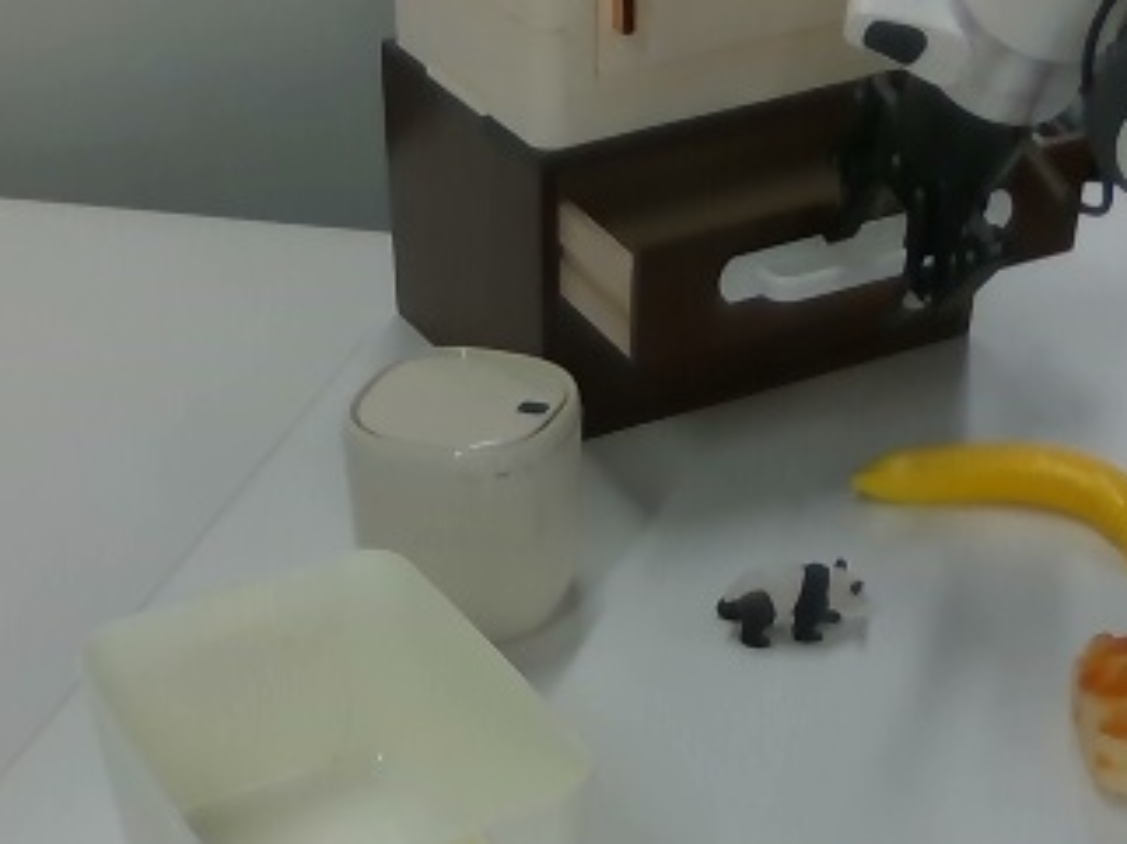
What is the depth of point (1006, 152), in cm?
116.2
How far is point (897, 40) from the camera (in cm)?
111.8
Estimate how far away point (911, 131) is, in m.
1.17
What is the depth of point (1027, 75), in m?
1.10
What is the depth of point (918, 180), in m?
1.22
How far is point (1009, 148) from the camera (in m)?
1.16
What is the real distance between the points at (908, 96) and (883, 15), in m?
0.07
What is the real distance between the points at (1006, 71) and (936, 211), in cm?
12.6
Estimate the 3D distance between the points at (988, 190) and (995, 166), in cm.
2.3
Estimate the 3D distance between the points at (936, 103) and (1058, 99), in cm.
6.4
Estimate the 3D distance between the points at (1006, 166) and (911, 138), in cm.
5.5
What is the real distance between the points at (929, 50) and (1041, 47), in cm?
5.9
